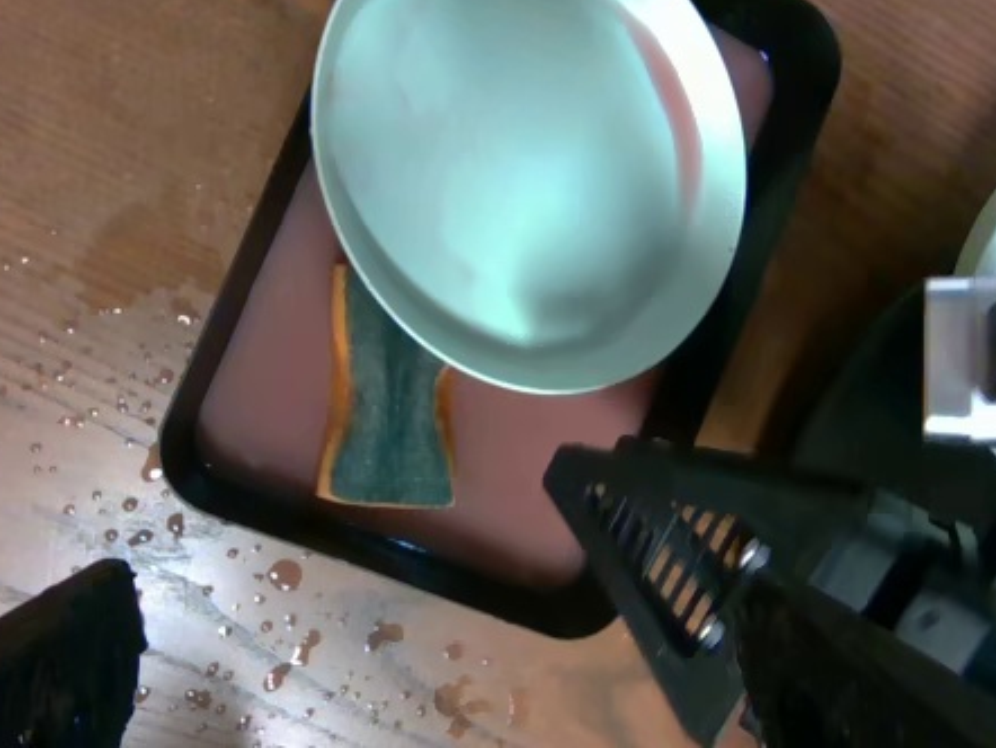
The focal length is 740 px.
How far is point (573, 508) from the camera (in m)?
0.214
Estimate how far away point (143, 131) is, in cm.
28.2
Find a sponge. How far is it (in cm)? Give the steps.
Position in the image: (386, 458)
Opposite edges: (332, 383), (448, 392)
Apparent size = √((448 − 332)² + (392 − 383)²) = 116 px
Actual size ≈ 4.7 cm
Depth = focal length × actual size ÷ apparent size = 740 × 4.7 ÷ 116 = 30.0 cm
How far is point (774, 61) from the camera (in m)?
0.325
